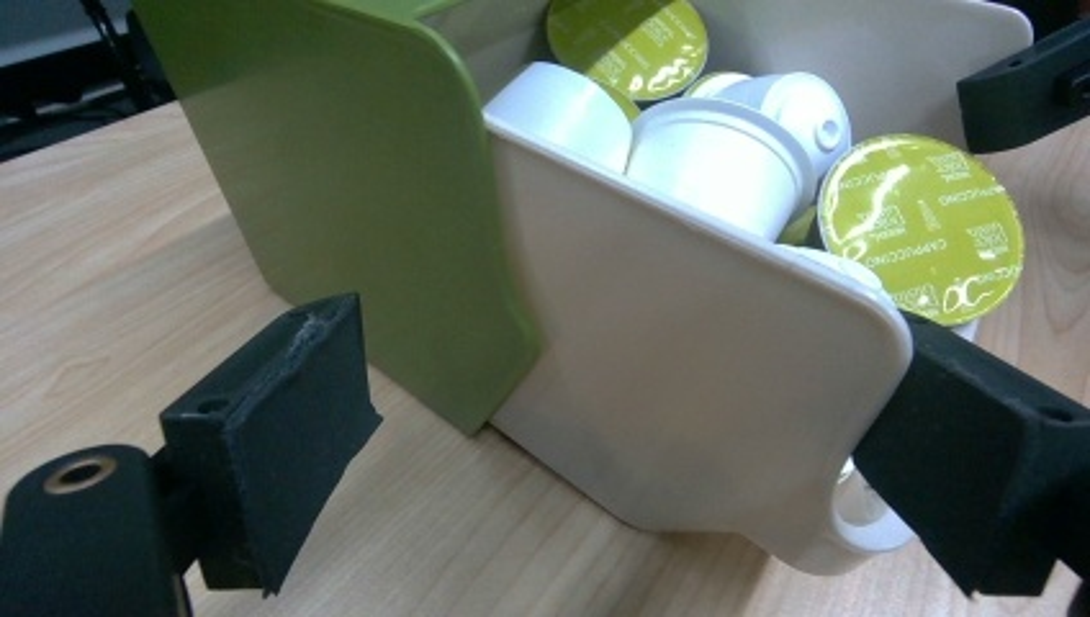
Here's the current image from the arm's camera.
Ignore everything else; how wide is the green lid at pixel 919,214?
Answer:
Just about 49 millimetres.
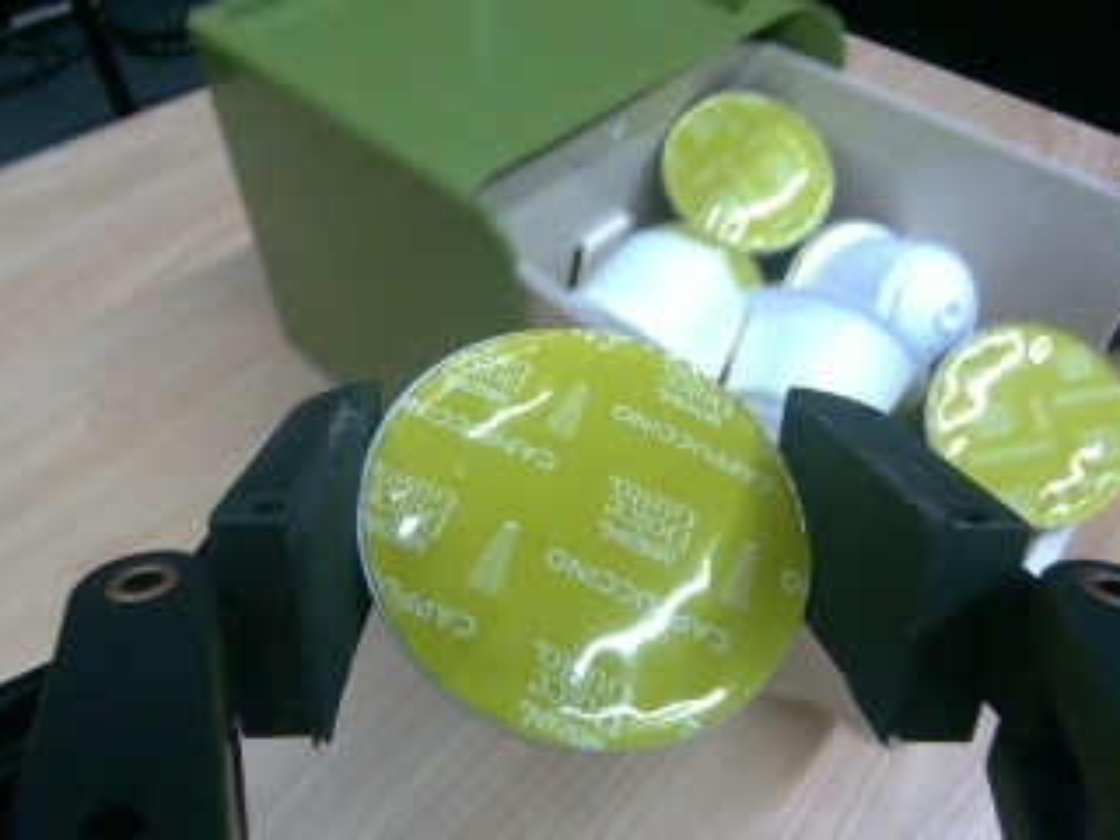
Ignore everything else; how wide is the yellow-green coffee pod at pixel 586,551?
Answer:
Just about 50 millimetres.
